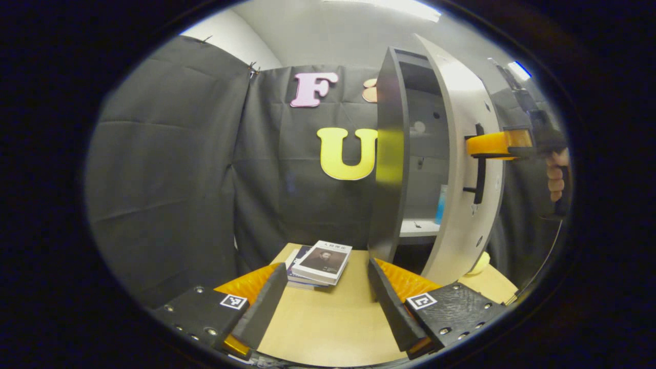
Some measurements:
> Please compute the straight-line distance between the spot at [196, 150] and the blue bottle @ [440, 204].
28.4 centimeters or so.
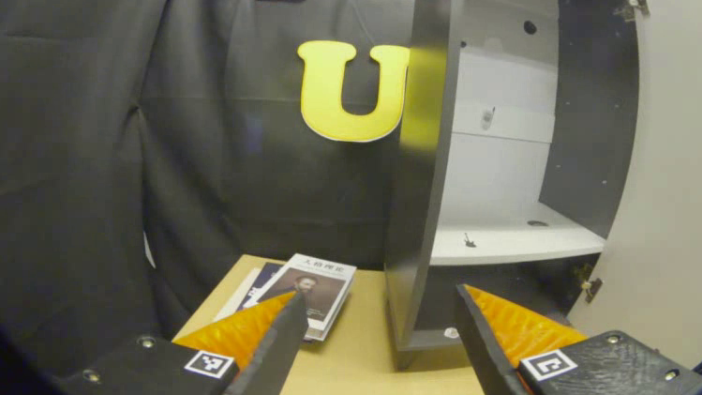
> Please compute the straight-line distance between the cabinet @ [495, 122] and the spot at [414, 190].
30.0 centimeters or so.
